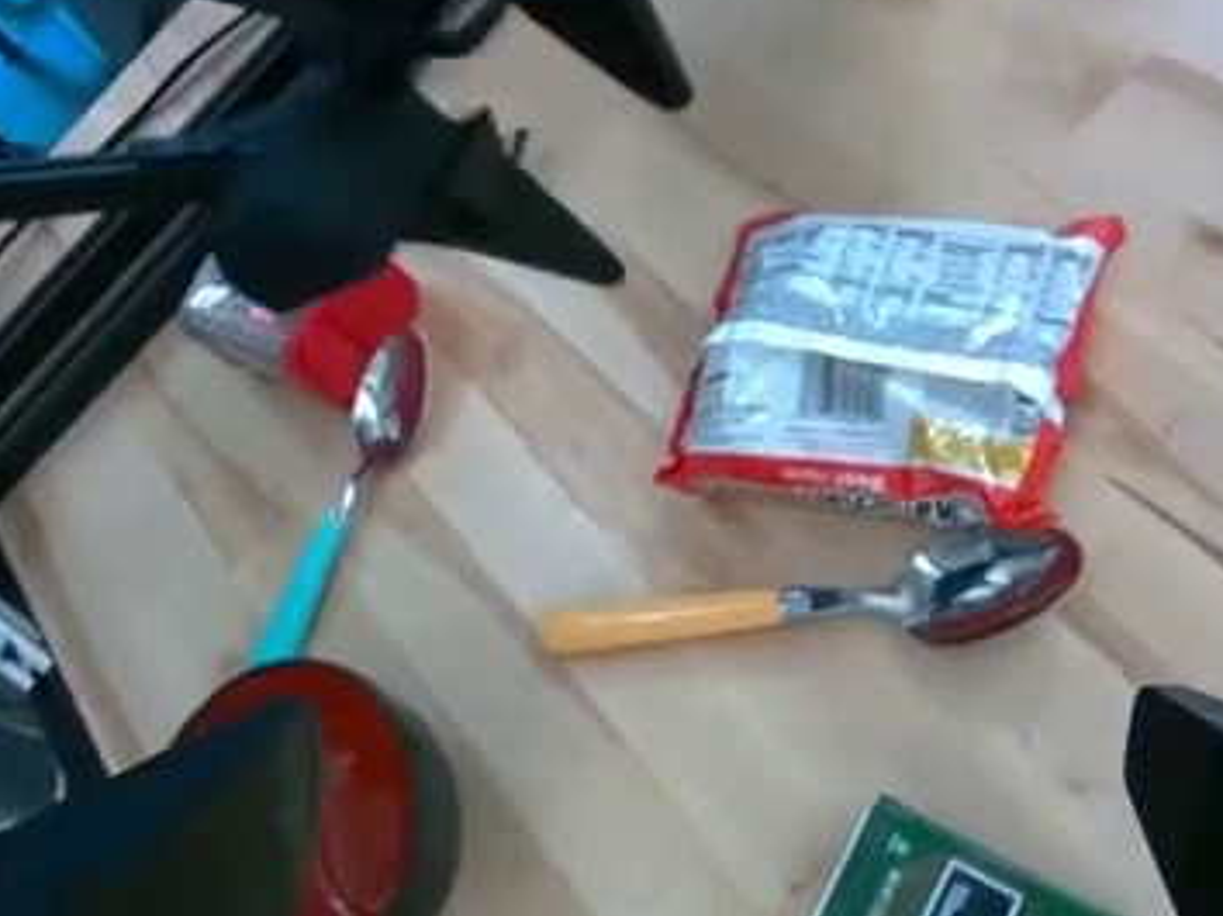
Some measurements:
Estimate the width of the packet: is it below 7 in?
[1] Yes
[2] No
1
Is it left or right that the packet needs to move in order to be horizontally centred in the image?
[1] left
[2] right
1
